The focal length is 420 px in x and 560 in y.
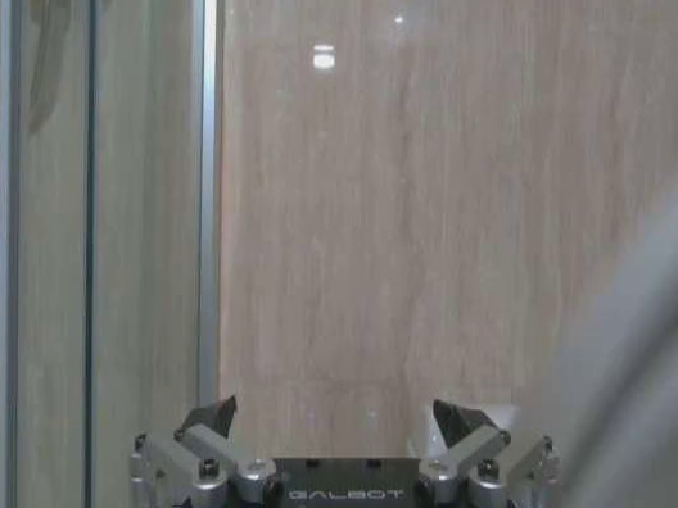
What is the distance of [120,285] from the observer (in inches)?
17.21

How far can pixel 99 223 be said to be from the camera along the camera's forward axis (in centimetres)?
38.2

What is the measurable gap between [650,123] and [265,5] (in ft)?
2.31

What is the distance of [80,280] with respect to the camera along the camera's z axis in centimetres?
34.9

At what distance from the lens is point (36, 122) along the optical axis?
12.87 inches

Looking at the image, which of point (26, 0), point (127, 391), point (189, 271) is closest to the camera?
point (26, 0)

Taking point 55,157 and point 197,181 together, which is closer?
point 55,157

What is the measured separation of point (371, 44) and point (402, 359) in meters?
0.43

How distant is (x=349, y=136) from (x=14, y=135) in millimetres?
517

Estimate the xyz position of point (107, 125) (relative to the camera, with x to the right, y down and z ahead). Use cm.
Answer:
(-23.0, -9.5, 39.8)

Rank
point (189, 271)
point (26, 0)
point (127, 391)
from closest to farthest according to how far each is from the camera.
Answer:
point (26, 0)
point (127, 391)
point (189, 271)

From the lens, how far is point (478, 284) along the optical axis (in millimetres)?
718

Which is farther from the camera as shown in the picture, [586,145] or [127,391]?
[586,145]

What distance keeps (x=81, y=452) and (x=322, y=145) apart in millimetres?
516

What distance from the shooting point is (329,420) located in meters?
0.69

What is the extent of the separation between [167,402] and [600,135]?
0.80 m

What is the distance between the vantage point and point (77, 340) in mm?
346

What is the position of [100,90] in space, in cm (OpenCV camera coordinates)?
(-22.9, -11.7, 38.7)

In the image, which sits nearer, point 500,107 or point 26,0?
point 26,0

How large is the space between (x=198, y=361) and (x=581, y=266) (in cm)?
66.0

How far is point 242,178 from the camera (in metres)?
0.73

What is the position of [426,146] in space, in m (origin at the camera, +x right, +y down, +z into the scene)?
(0.152, -0.140, 0.745)

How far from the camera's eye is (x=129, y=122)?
452mm
